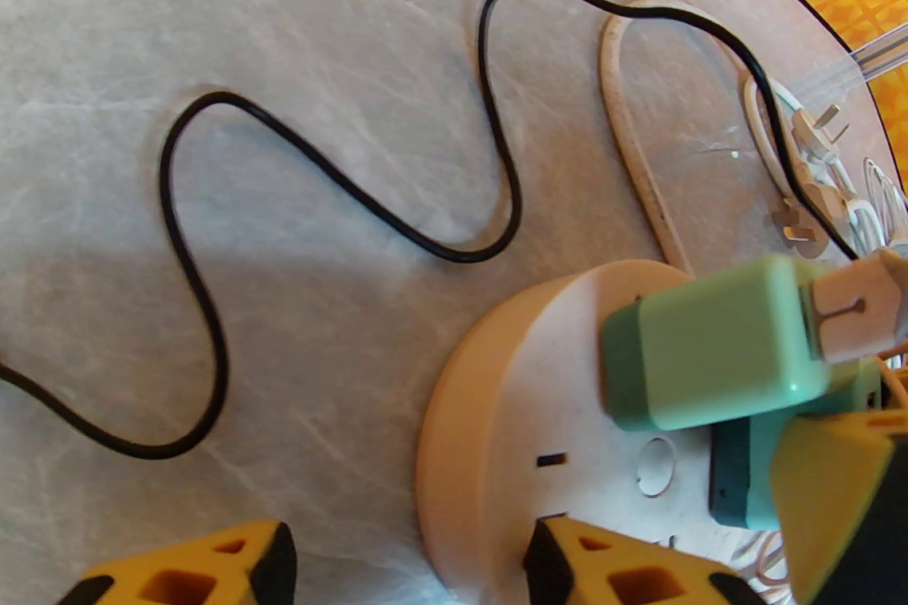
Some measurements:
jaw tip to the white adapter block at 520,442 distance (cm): 3.1
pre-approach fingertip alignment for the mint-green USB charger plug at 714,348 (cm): right 5.9 and up 3.5
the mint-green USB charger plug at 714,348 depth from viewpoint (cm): 7.8
